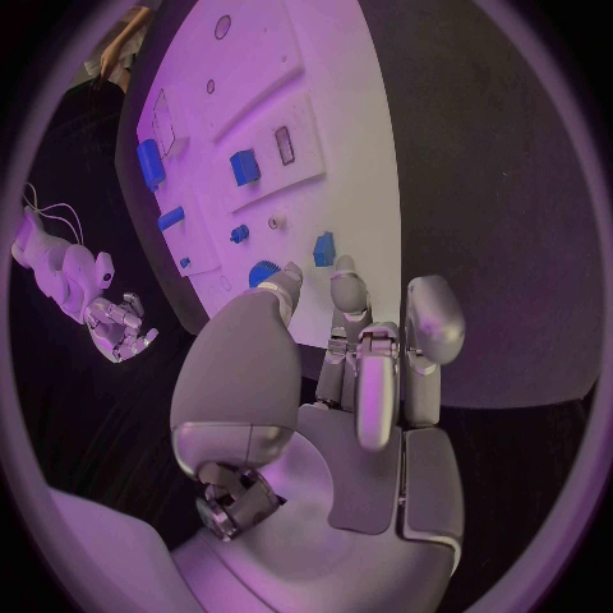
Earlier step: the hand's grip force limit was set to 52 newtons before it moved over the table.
(1) Determine the distance from point 235,133 to the small blue block at 326,247. I need it in cm.
Solution: The estimated distance from the small blue block at 326,247 to point 235,133 is 12.7 centimeters.
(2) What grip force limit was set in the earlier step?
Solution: The grip force limit was set to 52 newtons.
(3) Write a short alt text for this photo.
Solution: Robot hand near a table of blue parts
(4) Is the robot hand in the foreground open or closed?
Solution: Open, with its fingers apart
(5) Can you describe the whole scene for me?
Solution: A jointed grey robot hand reaches toward a pale table holding several blue parts and flat boards, some with holes or outlined shapes. Another white robot arm and hand is visible on the left against a dark floor, and part of a person shows at the top left. The scene has a purple tint and a dark rounded border.
